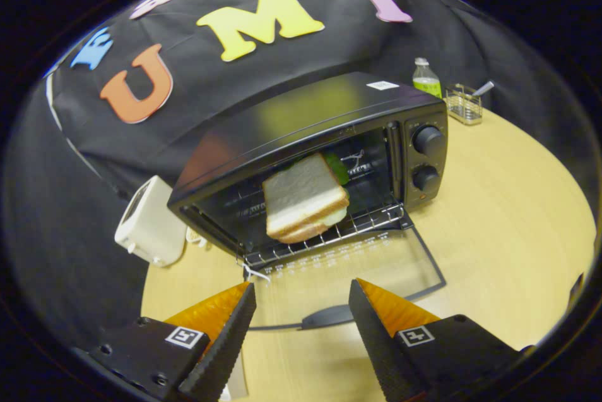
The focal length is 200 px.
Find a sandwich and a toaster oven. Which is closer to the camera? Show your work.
Sandwich: at (305, 199), depth: about 24.4 cm
Toaster oven: at (311, 158), depth: about 29.3 cm
Depths: 24.4 < 29.3
Closer to the camera: sandwich
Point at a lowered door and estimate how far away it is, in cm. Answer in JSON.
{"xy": [361, 268], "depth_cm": 27.0}
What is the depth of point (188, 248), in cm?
43.6
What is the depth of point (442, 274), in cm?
21.1
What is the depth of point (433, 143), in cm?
16.7
